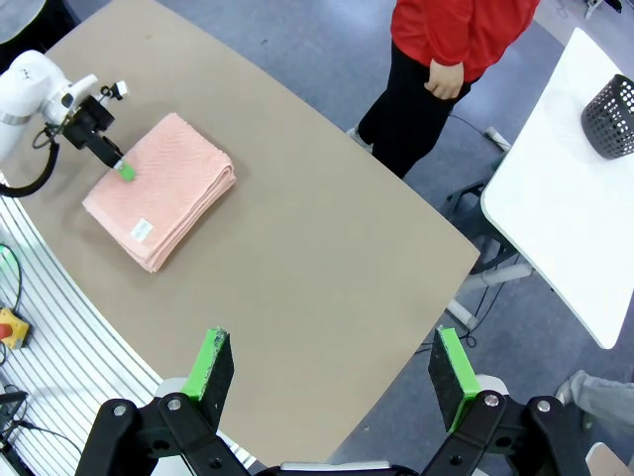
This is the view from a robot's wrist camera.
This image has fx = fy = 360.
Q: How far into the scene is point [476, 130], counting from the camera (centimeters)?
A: 187.0
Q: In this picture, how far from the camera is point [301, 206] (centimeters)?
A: 68.0
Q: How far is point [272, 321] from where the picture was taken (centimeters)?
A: 62.5
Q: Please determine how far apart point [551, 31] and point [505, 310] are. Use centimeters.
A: 243.4
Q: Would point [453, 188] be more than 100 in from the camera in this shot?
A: Nope
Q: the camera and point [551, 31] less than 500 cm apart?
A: Yep
